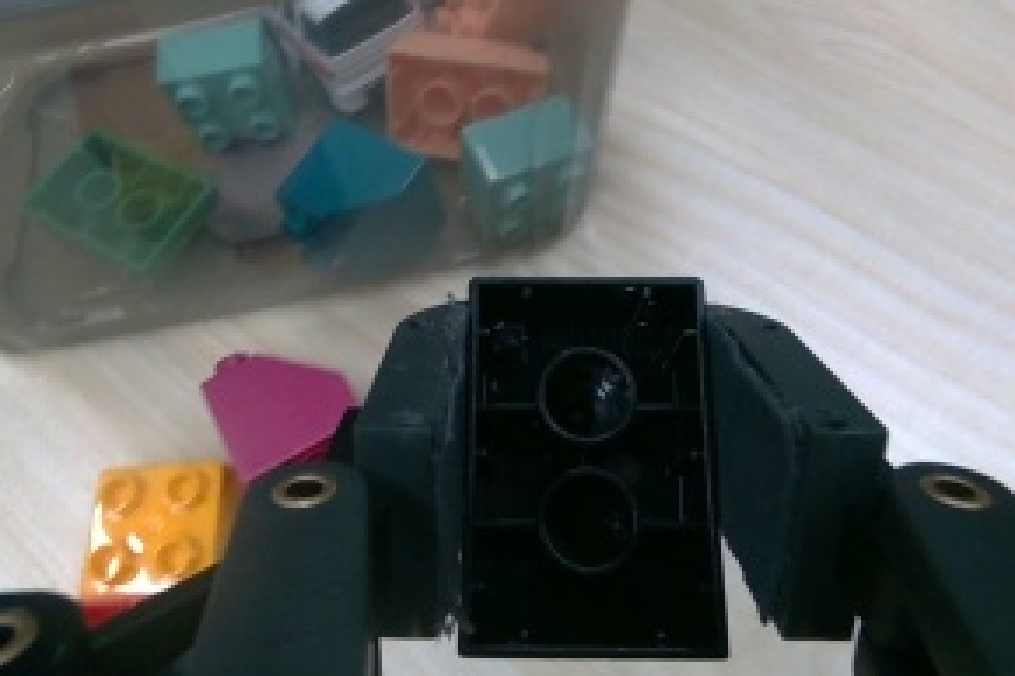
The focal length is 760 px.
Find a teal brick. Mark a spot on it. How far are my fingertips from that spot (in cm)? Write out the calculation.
Where the fingertips would meet: pixel (579, 373), depth ≈ 11.2 cm
Teal brick: pixel (218, 68), depth ≈ 13.2 cm
Forward = object depth - fingertip depth = 13.2 - 11.2 = 2.0 cm
Right of the fingertips ≈ -6.1 cm
Down from the fingertips ≈ -5.2 cm
Total distance = √(forward² + right² + down²) = √(2.0² + (-6.1)² + (-5.2)²) = 8.3 cm
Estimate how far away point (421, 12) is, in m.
0.13
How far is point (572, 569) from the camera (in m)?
0.09
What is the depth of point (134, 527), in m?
0.18
